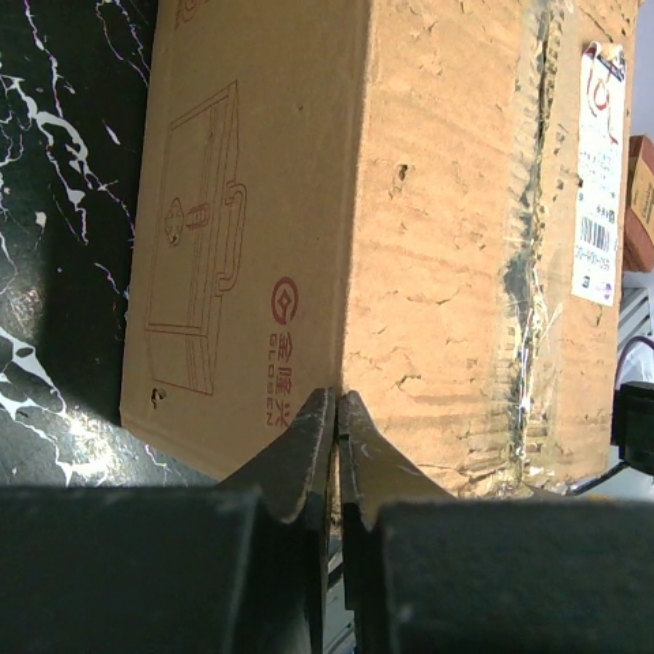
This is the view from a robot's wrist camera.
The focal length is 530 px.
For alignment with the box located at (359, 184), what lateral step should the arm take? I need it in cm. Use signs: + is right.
0.7
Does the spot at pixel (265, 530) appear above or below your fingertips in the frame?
below
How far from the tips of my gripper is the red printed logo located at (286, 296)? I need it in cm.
3.6
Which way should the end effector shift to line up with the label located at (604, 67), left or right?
right
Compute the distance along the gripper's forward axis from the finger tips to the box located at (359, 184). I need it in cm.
4.4
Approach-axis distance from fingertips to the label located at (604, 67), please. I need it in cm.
17.2
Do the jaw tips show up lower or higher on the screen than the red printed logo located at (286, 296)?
lower
